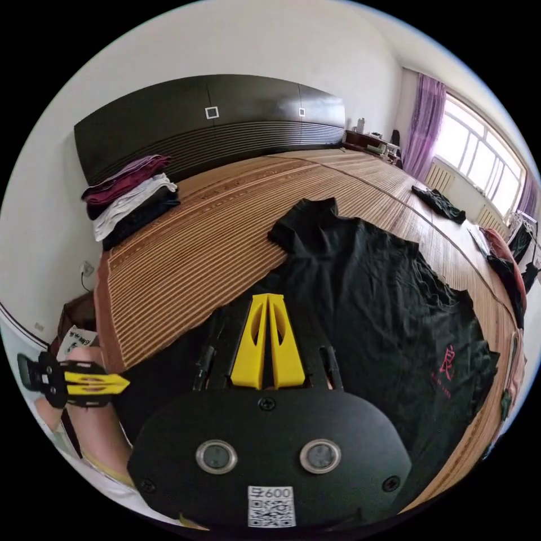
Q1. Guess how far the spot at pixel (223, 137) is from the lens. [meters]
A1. 0.807 meters

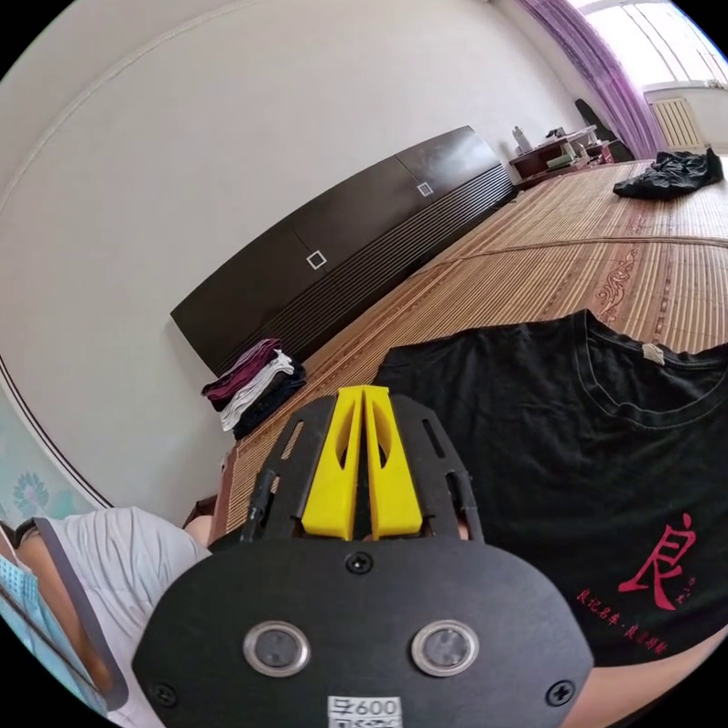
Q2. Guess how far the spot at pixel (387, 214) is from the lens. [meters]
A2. 1.379 meters

